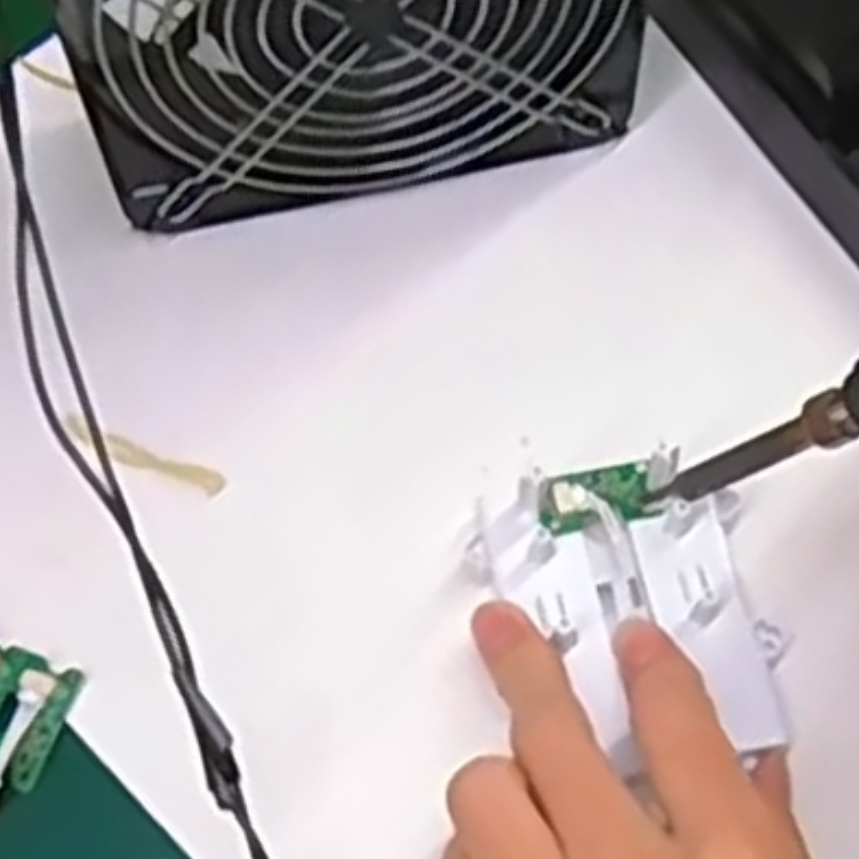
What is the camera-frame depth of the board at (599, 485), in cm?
37.0
